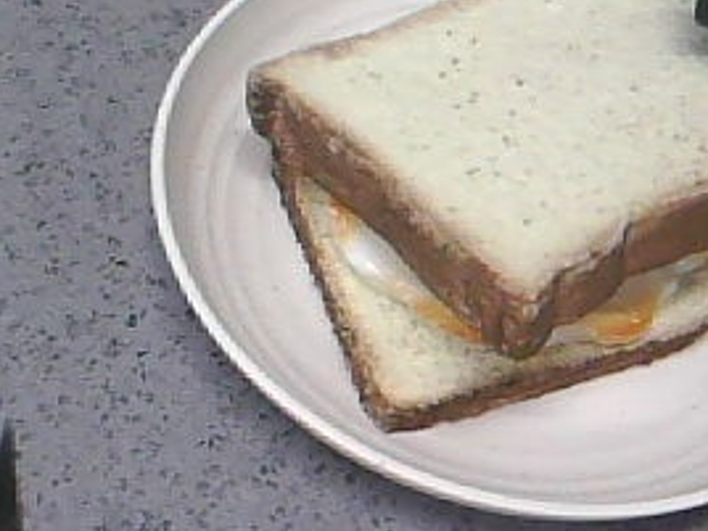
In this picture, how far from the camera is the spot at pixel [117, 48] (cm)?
38.3 cm

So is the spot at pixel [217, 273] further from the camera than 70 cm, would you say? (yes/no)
no

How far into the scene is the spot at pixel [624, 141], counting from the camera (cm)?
30.7 cm

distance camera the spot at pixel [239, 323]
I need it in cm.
31.5 cm

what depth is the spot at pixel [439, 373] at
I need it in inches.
12.0 in

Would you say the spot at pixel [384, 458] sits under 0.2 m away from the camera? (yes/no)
no

